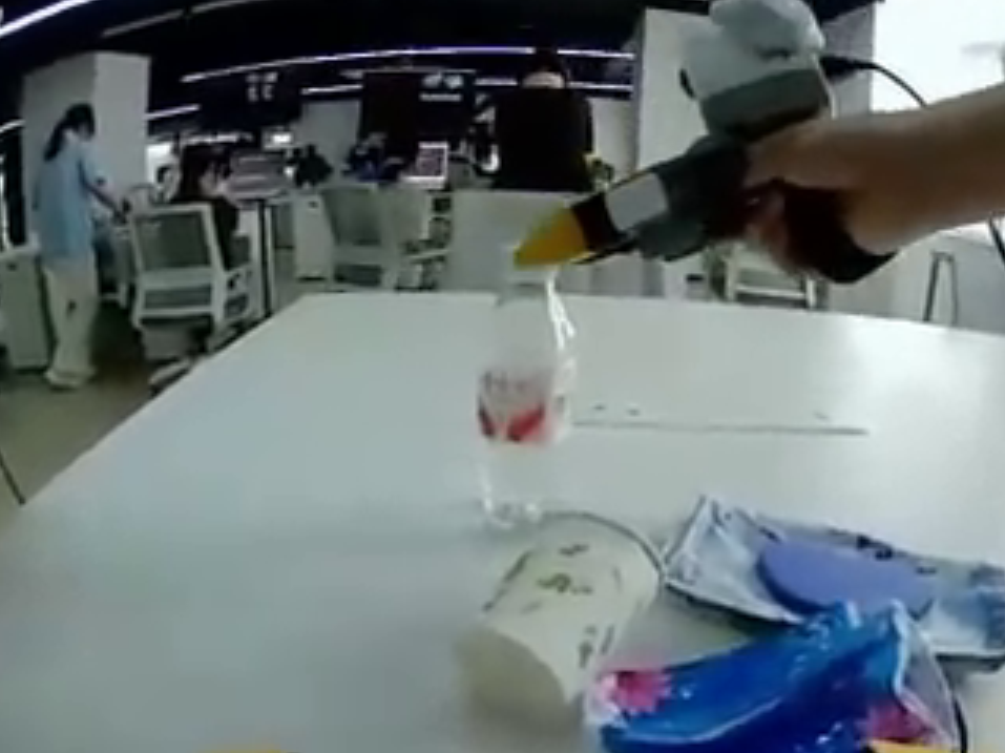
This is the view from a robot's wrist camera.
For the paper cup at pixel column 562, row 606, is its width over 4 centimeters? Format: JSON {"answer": true}
